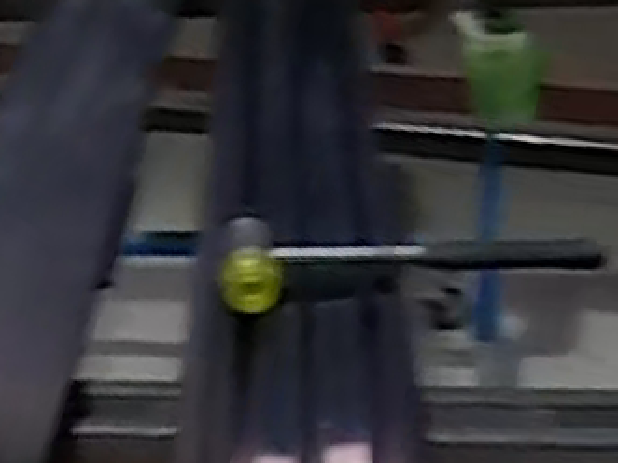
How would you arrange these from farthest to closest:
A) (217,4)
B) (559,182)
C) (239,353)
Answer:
(559,182) > (217,4) > (239,353)

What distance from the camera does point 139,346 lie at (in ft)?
8.030

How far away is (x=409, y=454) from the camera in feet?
2.957

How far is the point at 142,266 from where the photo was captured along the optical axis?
90.73 inches

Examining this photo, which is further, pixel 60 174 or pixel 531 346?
pixel 531 346

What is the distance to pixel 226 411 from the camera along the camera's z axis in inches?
36.48

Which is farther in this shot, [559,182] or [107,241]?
[559,182]

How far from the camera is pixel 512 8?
190.7 cm

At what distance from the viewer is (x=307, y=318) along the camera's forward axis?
0.999 m

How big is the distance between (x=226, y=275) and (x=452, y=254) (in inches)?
7.23

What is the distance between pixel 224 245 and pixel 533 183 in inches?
77.82

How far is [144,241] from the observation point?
2.197 meters

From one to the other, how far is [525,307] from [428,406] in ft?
5.026

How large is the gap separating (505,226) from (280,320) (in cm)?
190.2

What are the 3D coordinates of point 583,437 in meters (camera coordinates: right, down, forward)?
(0.189, 0.143, 0.898)

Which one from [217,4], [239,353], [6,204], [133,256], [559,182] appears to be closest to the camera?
[239,353]

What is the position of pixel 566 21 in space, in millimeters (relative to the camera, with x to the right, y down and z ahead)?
(396, -326, 1954)

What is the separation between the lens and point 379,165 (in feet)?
9.529

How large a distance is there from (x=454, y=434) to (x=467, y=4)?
43.88 inches

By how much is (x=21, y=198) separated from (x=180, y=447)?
0.324 meters

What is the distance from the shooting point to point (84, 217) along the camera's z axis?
1.136 metres

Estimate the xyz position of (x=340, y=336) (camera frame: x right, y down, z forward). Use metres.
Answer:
(0.024, 0.082, 0.976)
